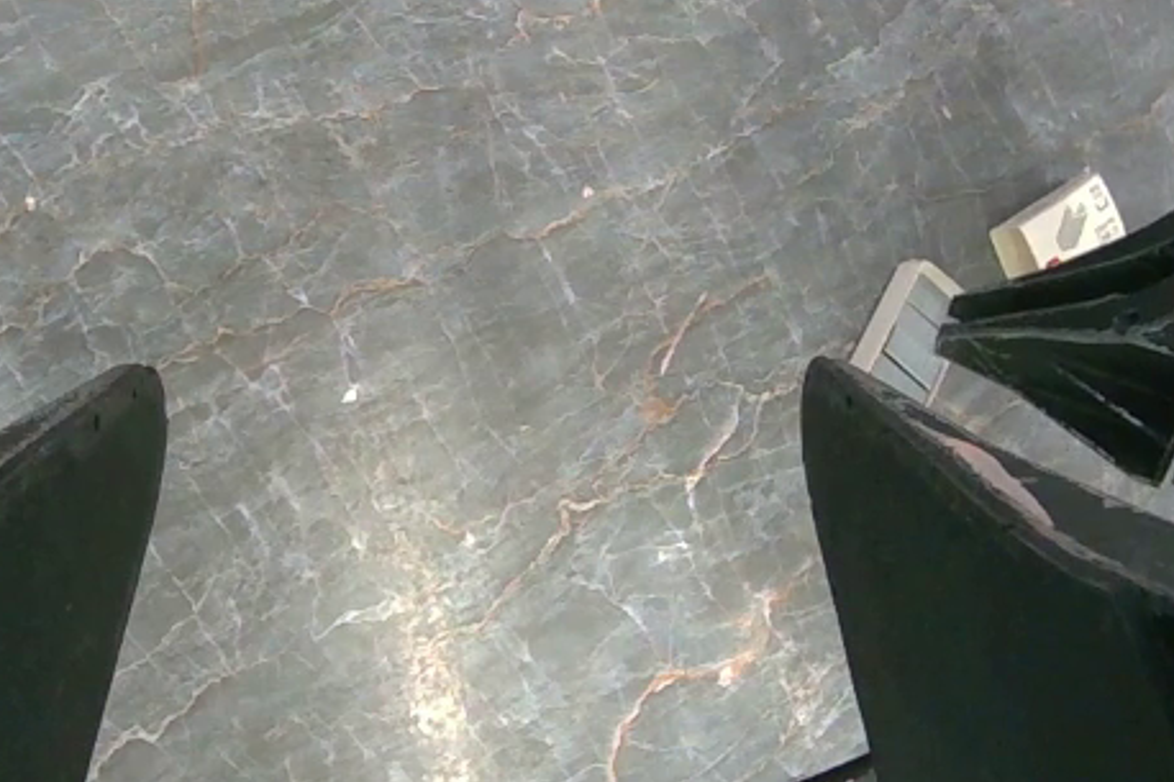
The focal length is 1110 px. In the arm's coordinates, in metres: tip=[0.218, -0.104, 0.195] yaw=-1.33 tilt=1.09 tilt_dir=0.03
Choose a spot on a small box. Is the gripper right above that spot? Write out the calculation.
Small box: at (1067, 224)
Spot straight below the gripper: (243, 413)
Offset right in the image ≈ 0.319 m
Offset up in the image ≈ 0.074 m
Image right, in the arm's axes = (cos(yaw), sin(yaw)) = (cos(-1.33), sin(-1.33)) = (0.238, -0.971)
Image up, in the arm's axes = (-sin(yaw), cos(yaw)) = (0.971, 0.238)
Move = offset right × image right + offset up × image up = 0.319 × (0.238, -0.971) + 0.074 × (0.971, 0.238) = (0.148, -0.292) m
New position = tip + move = (0.218, -0.104) + (0.148, -0.292) = (0.366, -0.396) m
Distance to move = √(0.148² + (-0.292)²) = 0.327 m
Lined up (within 0.02 m)? 0.327 ≥ 0.02, so no
